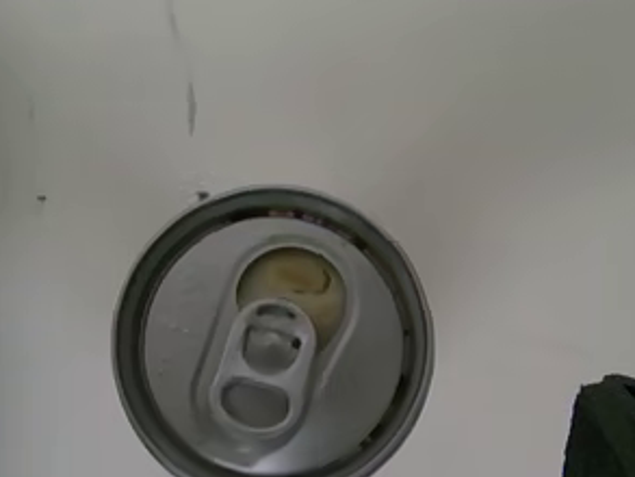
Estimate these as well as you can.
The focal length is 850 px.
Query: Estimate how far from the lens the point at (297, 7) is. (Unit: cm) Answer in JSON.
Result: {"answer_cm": 32.0}
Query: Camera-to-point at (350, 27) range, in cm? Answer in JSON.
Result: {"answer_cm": 31.9}
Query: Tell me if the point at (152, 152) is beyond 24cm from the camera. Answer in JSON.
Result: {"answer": true}
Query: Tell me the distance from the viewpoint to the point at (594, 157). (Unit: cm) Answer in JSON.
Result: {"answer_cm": 30.9}
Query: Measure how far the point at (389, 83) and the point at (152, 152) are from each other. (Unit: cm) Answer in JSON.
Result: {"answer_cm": 8.9}
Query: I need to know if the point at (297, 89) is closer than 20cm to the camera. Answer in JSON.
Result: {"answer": false}
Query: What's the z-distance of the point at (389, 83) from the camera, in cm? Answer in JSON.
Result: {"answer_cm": 31.4}
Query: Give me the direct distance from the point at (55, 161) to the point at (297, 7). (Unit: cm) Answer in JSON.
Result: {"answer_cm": 10.4}
